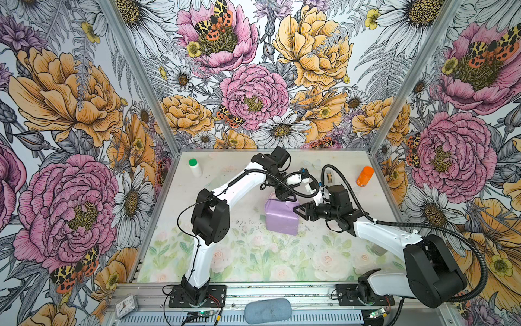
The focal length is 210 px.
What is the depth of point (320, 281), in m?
0.795
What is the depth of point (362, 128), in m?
1.180
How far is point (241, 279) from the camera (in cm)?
79.1
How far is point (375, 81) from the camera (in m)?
0.969
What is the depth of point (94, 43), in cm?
68.9
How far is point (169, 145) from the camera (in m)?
1.207
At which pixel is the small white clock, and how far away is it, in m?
(128, 305), 0.715 m
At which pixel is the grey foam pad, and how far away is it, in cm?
(275, 309), 69.7 cm
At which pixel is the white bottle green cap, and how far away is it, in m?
(194, 166), 1.055 m
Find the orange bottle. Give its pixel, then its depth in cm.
(365, 174), 101.8 cm
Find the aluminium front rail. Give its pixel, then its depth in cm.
(127, 295), 73.3 cm
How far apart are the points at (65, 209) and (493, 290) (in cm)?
127.0
